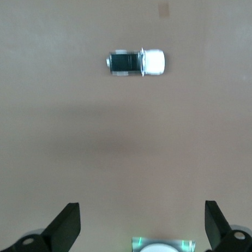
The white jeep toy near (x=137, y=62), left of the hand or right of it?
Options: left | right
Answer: left
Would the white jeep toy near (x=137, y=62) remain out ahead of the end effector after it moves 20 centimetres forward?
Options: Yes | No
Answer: Yes
